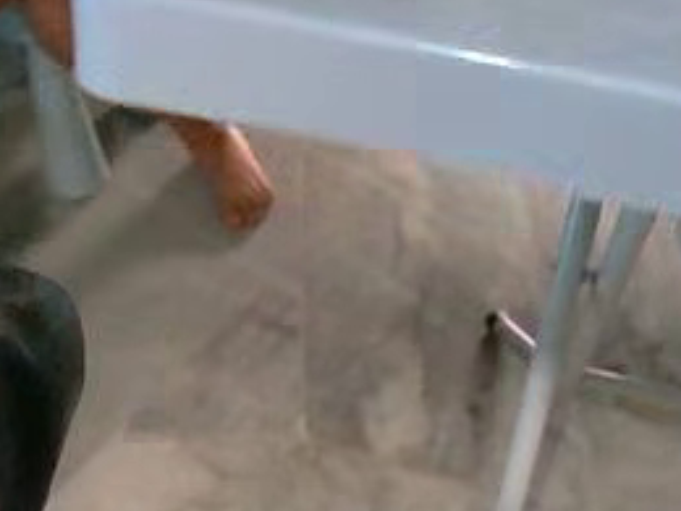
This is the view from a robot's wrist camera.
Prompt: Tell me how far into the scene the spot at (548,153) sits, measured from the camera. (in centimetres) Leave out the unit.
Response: 32.9

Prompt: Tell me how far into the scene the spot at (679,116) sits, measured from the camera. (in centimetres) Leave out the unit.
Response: 31.0

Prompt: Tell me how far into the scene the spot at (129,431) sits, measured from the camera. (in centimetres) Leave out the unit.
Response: 115.7

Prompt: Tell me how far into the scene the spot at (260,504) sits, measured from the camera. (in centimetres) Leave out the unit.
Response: 108.9

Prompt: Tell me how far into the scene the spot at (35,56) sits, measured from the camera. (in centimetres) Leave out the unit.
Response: 135.2

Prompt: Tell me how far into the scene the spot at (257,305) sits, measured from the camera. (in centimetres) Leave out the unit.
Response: 131.8

